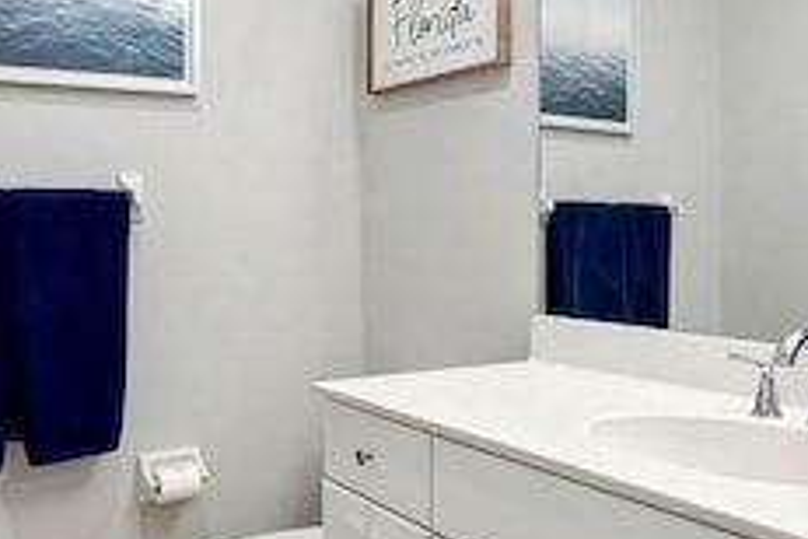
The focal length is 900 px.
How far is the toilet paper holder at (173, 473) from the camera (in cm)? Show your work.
Edges: (136, 475), (209, 475)
Actual size ≈ 17.5 cm
Size in pixels = 209 - 136 = 73 px
Depth = focal length × actual size / size in pixels = 900 × 17.5 / 73 = 215.8 cm
